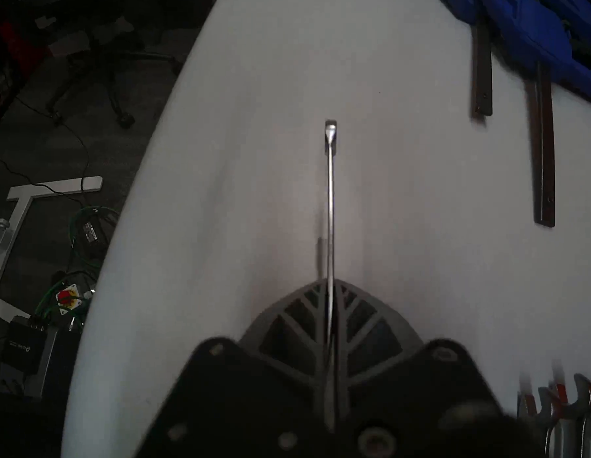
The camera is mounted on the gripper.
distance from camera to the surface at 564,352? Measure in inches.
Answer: about 5.4 inches
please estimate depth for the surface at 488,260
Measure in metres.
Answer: about 0.162 metres
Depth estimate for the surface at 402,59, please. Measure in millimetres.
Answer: about 240 millimetres
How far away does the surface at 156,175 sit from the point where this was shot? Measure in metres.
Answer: about 0.194 metres
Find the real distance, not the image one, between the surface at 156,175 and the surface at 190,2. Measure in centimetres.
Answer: about 186.6 centimetres
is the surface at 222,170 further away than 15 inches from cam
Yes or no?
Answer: no
